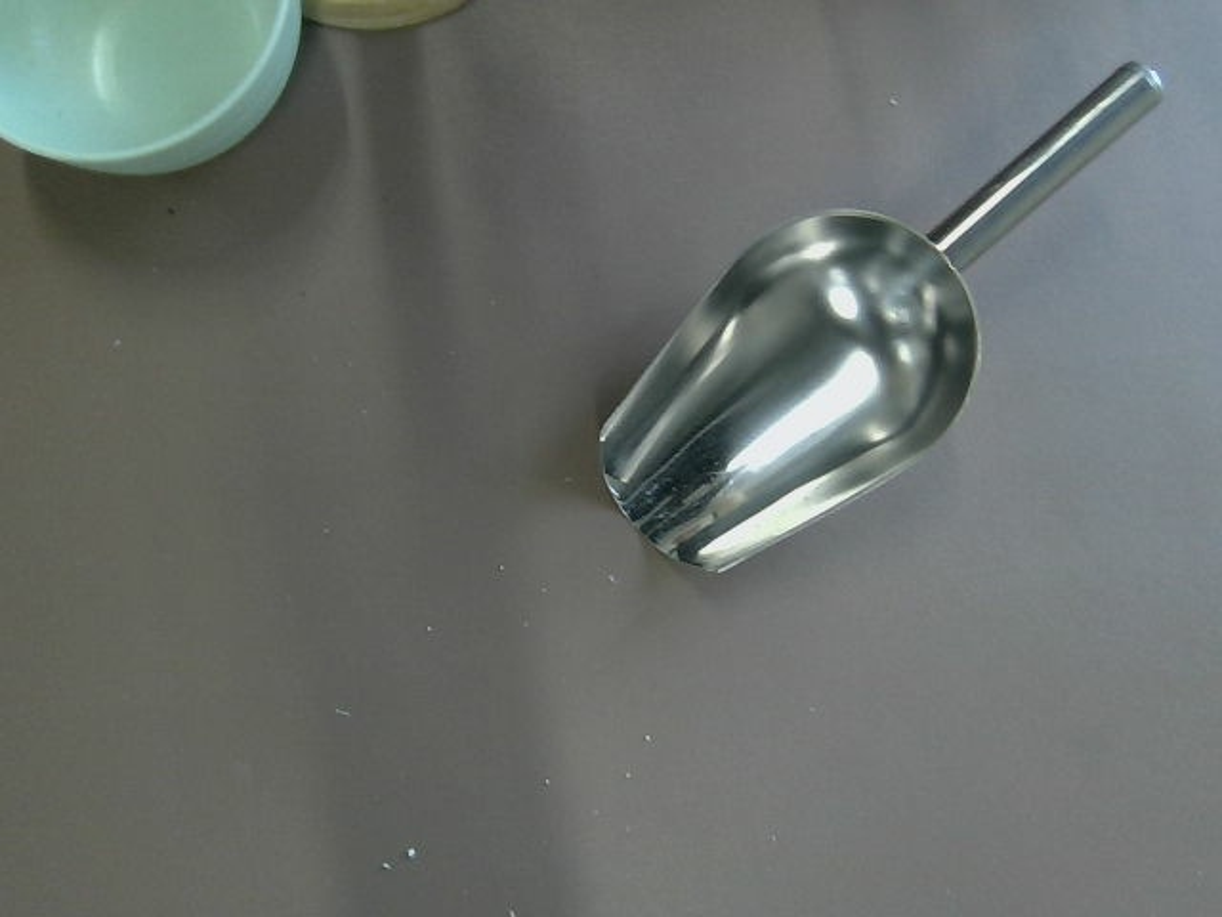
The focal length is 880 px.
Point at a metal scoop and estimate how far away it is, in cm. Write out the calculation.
Pixel: (821, 367)
Edges: (813, 217), (971, 375)
Size in the image = √((971 - 813)² + (375 - 217)²) = 223 px
Real size ≈ 7.9 cm
Depth = focal length × real size / size in the image = 880 × 7.9 / 223 = 31.2 cm
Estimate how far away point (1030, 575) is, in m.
0.35
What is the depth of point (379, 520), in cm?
35.2
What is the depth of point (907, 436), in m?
0.32
